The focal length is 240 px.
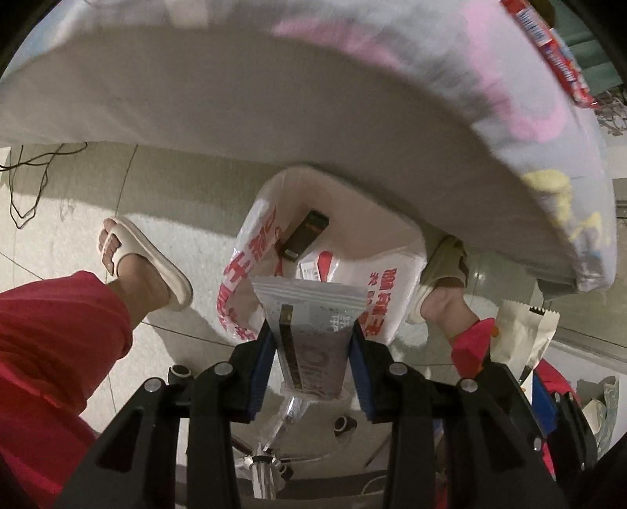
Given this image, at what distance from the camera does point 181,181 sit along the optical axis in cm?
42.4

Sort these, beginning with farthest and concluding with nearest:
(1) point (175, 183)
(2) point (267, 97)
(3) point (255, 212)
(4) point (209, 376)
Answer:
(1) point (175, 183) > (3) point (255, 212) > (2) point (267, 97) > (4) point (209, 376)

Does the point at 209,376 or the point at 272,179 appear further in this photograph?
the point at 272,179

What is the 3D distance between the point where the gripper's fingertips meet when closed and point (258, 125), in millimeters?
151

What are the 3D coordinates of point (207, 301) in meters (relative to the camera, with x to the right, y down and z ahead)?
(-0.214, 0.078, 0.461)

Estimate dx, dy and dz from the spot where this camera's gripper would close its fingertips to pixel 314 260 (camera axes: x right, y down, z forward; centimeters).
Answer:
(0.8, -4.0, 35.6)

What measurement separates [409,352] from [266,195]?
554 millimetres

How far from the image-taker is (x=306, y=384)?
5.04 inches

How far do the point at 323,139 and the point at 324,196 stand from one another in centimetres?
13.7

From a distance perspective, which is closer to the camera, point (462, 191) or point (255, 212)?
point (462, 191)

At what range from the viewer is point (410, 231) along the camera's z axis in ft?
0.953

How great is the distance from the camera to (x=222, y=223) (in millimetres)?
453

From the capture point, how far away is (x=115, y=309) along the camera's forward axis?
8.59 inches

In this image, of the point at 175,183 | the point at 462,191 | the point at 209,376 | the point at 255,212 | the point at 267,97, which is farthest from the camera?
the point at 175,183

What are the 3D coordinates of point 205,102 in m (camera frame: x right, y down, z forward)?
(-0.072, -0.110, 0.126)

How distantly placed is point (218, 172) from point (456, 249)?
1.892 ft

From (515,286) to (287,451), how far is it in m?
0.993

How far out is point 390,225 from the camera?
0.302 metres

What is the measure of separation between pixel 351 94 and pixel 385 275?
30.2cm

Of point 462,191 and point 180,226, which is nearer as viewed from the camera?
point 462,191

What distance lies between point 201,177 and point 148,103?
33.1cm

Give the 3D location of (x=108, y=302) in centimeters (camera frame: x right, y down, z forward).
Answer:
(-24.4, 4.8, 21.1)

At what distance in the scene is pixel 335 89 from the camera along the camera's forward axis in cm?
9.5

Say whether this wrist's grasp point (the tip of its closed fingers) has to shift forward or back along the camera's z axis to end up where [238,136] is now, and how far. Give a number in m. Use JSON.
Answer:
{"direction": "forward", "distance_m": 0.057}

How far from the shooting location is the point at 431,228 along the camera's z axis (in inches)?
21.67

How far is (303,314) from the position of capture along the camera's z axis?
10.1 cm

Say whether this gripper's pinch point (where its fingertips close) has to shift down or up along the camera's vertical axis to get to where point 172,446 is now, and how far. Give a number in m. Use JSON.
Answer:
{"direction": "down", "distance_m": 0.023}
